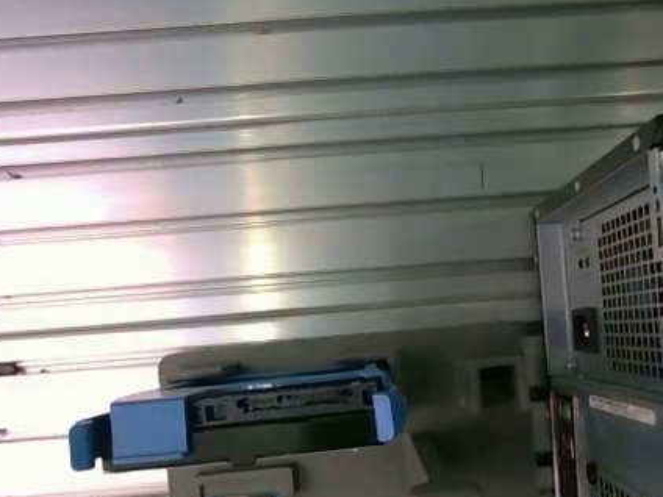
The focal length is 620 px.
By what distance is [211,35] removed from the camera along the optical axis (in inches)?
16.06

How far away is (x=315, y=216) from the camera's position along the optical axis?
0.388 m

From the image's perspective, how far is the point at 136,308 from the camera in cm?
38.8

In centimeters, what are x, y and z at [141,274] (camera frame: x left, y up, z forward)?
(11.5, -1.6, 39.1)

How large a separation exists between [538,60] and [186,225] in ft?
0.798

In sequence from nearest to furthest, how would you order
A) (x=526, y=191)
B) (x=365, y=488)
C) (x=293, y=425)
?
(x=293, y=425) < (x=365, y=488) < (x=526, y=191)

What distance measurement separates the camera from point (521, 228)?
0.377m

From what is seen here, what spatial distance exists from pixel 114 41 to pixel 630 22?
326mm

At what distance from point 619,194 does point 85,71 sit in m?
0.326

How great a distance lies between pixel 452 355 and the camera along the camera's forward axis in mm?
364

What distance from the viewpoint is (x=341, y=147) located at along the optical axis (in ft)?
1.288

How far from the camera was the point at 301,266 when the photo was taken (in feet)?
1.260

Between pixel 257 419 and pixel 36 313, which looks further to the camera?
pixel 36 313

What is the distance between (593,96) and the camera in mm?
387

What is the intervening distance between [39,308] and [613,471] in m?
0.337

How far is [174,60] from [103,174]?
8.4 centimetres

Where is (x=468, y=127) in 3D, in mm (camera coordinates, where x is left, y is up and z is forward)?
(-86, 75, 389)

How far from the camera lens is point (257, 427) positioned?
219mm

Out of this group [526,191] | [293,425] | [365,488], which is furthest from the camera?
[526,191]

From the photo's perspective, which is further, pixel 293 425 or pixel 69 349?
pixel 69 349

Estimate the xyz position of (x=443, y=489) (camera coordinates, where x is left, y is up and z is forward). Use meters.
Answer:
(-0.065, -0.141, 0.349)
